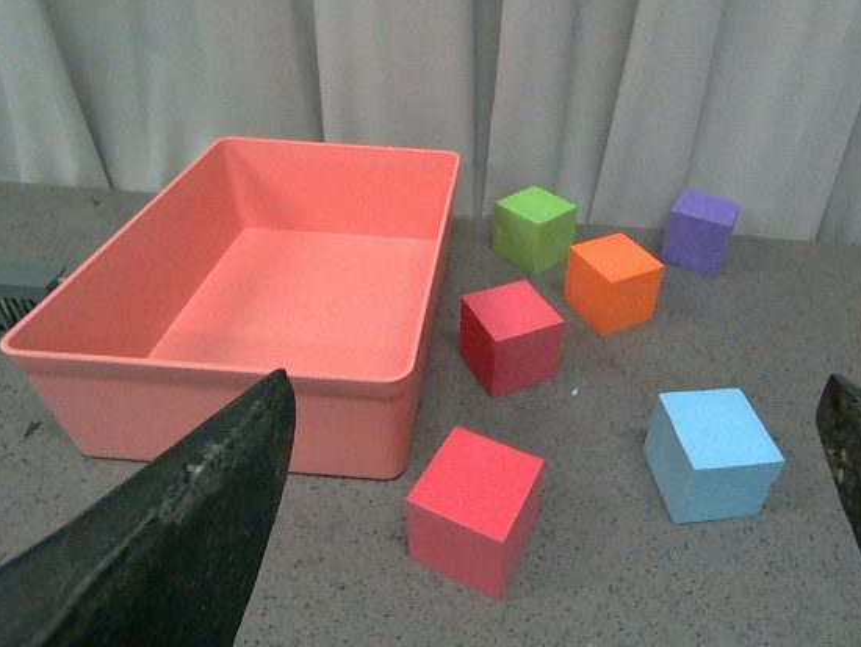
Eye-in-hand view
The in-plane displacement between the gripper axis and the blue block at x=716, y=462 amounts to 12.5 cm to the right and 21.7 cm down.
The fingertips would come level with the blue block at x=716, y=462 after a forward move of 19.1 cm.
